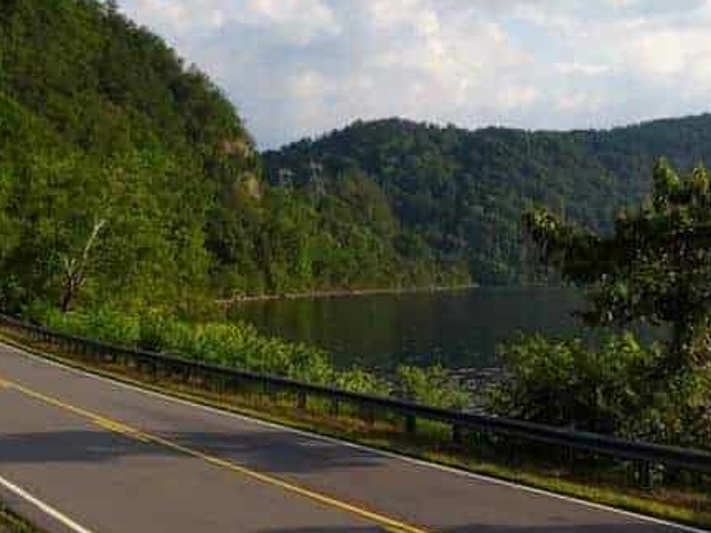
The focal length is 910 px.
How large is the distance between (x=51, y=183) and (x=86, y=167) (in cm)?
276

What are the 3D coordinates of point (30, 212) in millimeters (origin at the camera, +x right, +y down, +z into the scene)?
(-20185, -3504, 63222)

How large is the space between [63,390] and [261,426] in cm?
854

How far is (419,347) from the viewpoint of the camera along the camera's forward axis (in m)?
80.3

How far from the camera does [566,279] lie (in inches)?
844

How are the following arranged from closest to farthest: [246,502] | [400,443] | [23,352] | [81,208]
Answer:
1. [246,502]
2. [400,443]
3. [23,352]
4. [81,208]

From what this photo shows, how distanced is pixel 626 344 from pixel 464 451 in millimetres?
5007

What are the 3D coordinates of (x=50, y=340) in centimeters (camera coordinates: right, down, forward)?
(-1316, 329, 4388)

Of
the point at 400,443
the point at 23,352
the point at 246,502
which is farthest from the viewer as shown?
the point at 23,352

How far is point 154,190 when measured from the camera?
68878mm

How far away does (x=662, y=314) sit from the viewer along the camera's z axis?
20.0 m

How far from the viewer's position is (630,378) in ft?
64.7

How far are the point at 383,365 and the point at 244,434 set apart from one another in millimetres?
47388

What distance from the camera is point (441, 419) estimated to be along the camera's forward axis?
64.4 feet

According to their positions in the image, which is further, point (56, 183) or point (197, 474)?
point (56, 183)

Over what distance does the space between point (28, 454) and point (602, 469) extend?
10944 mm

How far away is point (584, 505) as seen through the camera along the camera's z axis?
13861mm

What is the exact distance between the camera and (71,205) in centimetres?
5690

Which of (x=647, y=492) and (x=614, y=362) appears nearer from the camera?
(x=647, y=492)

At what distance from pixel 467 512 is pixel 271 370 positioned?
788 inches

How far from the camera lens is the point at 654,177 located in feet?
65.0

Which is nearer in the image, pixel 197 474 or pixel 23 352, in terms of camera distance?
pixel 197 474

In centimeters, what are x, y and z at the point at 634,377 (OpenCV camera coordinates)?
(625, 250, 1971)
